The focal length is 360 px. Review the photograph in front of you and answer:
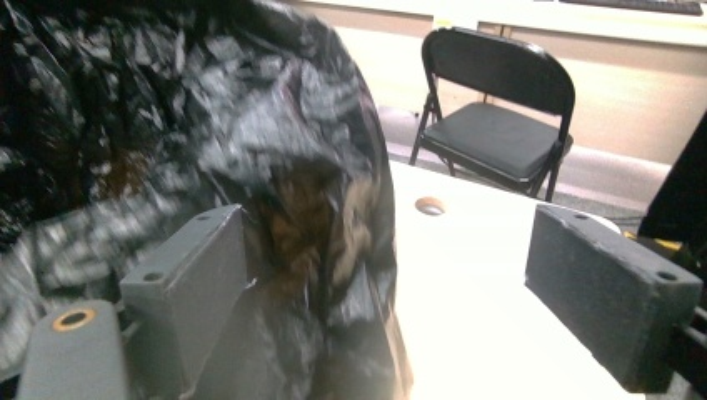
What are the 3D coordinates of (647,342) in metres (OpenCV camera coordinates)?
(0.053, 0.026, 0.065)

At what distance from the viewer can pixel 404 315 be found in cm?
39.2

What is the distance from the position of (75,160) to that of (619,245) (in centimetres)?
29.9

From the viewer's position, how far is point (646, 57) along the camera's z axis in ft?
4.128

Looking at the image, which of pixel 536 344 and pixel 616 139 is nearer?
pixel 536 344

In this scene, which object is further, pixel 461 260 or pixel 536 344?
pixel 461 260

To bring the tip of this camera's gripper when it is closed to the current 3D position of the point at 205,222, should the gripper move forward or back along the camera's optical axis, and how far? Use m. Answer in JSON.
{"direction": "back", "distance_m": 0.026}

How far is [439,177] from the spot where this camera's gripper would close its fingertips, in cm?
50.4

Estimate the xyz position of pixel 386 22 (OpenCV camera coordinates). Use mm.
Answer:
(145, -777, 1584)

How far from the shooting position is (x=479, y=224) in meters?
0.508

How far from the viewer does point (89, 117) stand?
0.777 feet

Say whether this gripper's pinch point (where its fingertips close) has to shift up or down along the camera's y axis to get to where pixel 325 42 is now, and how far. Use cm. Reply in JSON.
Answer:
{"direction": "up", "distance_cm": 9.4}

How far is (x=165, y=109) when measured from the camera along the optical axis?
0.228m

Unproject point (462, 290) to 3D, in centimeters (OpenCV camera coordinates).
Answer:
(12.7, 10.5, 41.7)

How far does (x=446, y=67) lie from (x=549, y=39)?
1.906 feet

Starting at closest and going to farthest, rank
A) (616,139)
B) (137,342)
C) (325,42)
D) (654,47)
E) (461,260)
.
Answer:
1. (137,342)
2. (325,42)
3. (461,260)
4. (654,47)
5. (616,139)

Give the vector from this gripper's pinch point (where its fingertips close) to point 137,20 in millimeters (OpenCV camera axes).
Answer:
(-139, -114, 104)

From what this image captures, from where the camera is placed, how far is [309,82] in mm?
196

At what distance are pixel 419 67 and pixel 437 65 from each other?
0.586 meters

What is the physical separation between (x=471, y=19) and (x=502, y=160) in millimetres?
674

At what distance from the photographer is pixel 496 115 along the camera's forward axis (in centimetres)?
131.5

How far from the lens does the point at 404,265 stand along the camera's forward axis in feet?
1.463

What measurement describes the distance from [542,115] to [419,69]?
1.860 ft

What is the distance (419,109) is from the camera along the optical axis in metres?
1.760

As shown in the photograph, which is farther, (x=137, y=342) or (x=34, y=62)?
(x=34, y=62)

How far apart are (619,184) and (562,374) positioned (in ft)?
5.026

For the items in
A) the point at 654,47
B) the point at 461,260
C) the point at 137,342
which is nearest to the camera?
the point at 137,342
